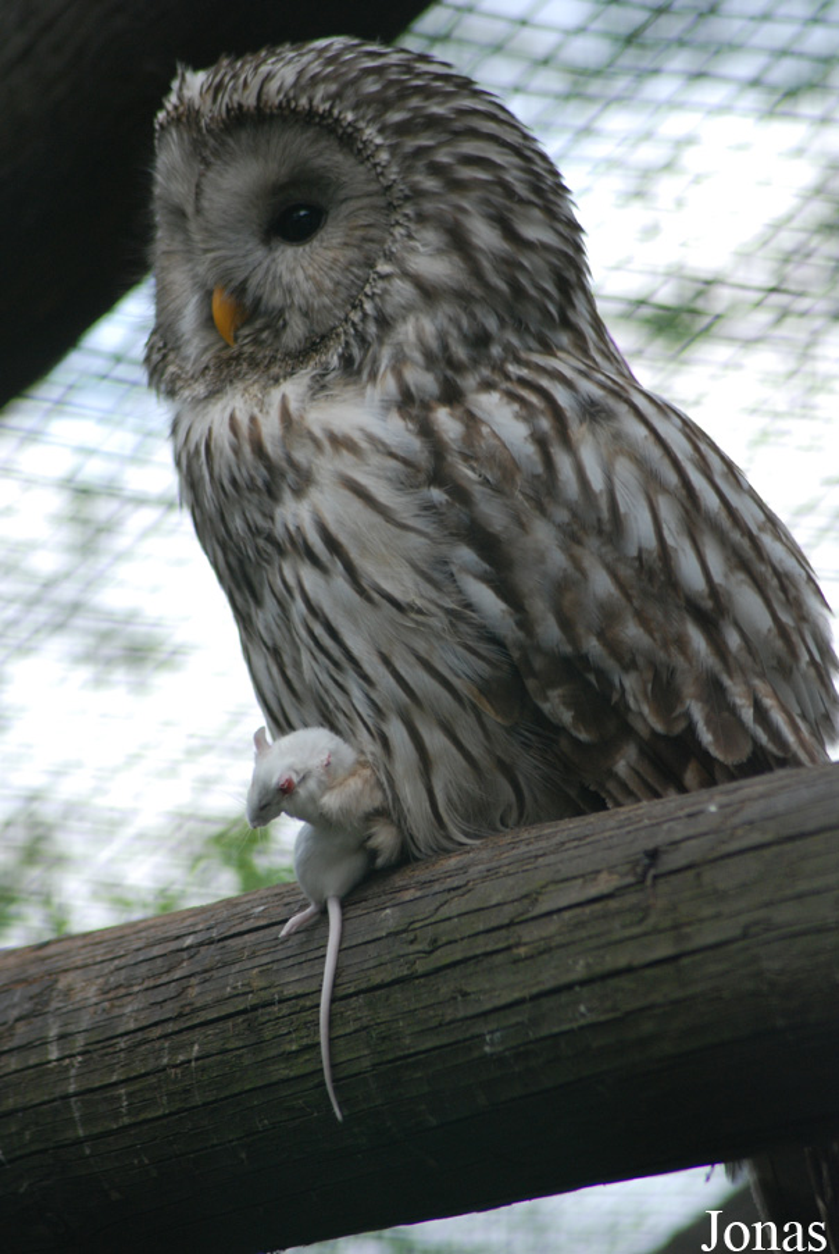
Where along the depth axis is the white mouse seen at (x=325, y=833), counting from the camera? Answer in a sentence. -> From where the picture was taken, the white mouse seen at (x=325, y=833) is about 740 millimetres away.
